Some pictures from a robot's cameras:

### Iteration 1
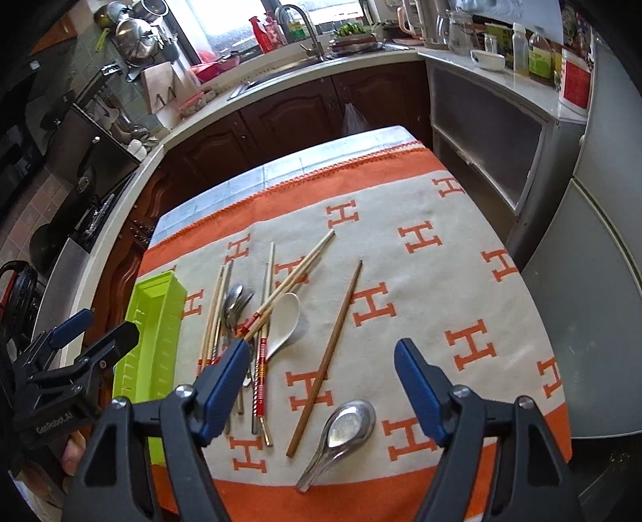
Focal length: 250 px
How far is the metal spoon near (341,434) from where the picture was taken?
187 mm
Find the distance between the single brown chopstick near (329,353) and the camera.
250 mm

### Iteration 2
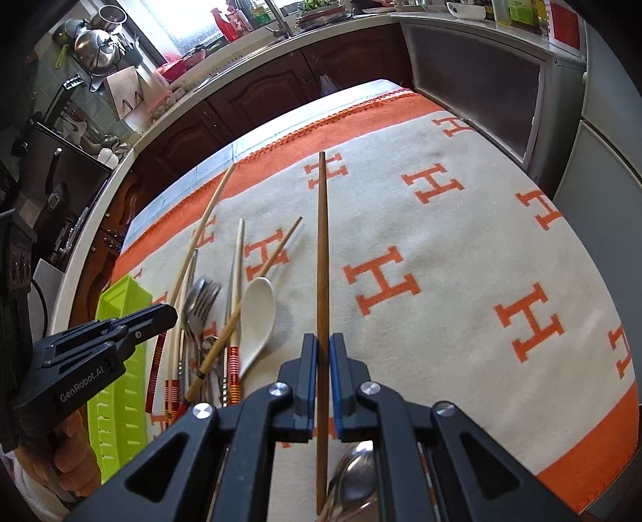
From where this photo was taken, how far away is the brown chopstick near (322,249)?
153 mm

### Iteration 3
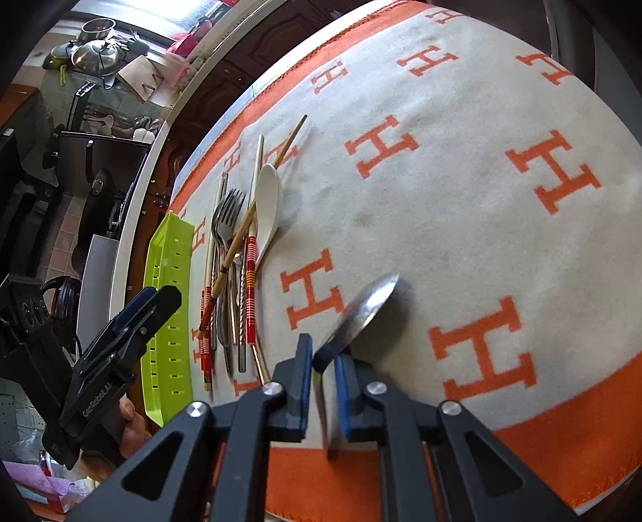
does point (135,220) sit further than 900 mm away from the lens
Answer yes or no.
no

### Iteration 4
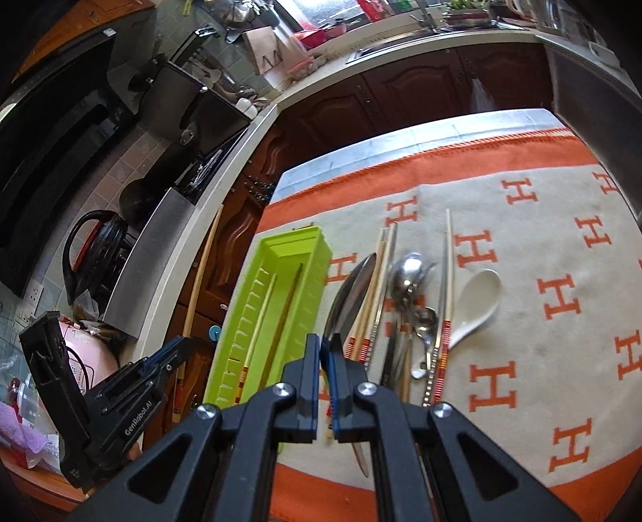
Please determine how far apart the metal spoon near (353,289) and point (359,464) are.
172 mm
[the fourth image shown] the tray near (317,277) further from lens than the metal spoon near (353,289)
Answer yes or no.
yes
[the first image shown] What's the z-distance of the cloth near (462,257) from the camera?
261 mm
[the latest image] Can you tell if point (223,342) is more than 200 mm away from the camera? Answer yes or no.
yes
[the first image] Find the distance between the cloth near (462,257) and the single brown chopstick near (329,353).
192 mm
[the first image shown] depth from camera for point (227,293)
337 mm
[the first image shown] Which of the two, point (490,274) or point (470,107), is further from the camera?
point (470,107)
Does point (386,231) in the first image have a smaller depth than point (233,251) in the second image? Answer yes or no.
no
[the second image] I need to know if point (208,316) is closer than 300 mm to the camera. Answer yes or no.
yes
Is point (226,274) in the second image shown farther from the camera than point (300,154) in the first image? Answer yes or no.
no
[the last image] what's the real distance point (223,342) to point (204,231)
305 mm
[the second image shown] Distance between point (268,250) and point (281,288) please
48 mm
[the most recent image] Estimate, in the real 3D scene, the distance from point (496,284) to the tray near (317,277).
209 mm
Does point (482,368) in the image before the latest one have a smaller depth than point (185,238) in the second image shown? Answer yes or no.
yes
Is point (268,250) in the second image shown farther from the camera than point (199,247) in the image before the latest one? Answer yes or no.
no
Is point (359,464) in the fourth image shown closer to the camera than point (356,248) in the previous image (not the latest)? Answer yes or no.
no
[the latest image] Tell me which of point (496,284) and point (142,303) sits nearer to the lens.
point (496,284)
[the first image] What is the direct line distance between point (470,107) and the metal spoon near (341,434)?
833 mm
